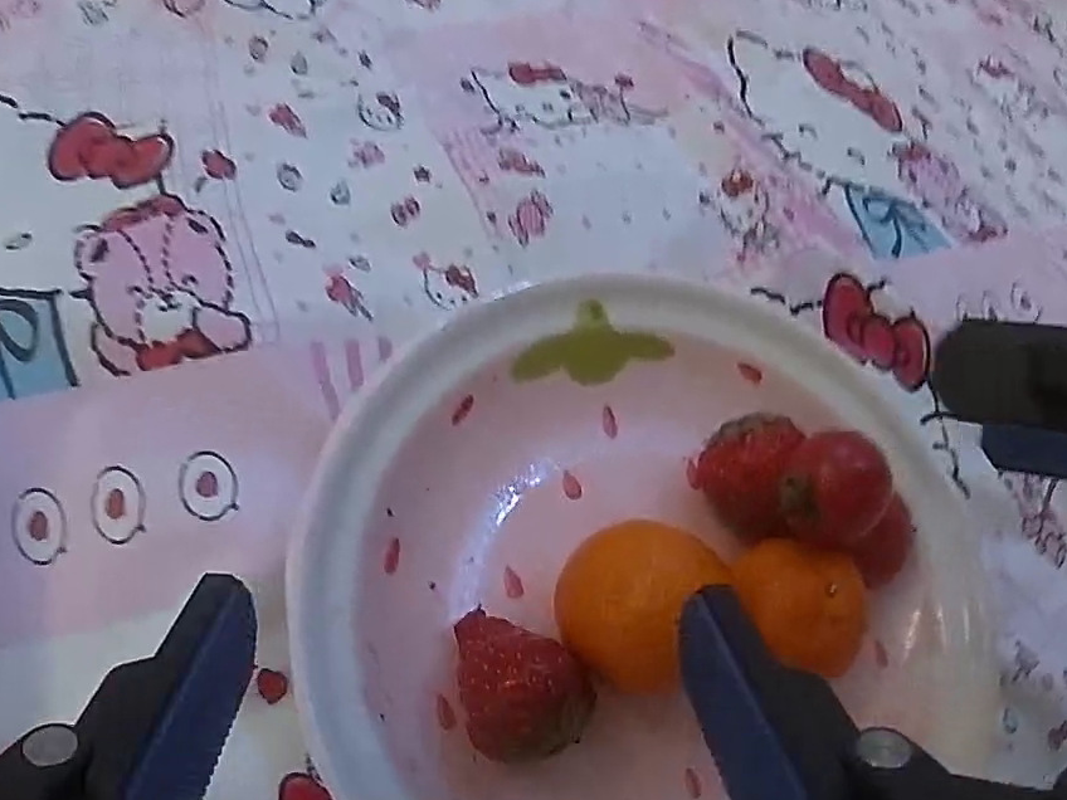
Query: Before I do anything, I need to know how wide the strawberry seen at 525,689 is. (in centimetres) Digits only.
Result: 2.9
Query: what is distance between the pink strawberry-patterned plate seen at 546,418 and the strawberry seen at 525,689
(in centimetres) Digits only.
Result: 8.4
Query: What's the distance to the red tomato seen at 833,491 from the camera position? (in centimetres) Digits only.
Result: 17.0
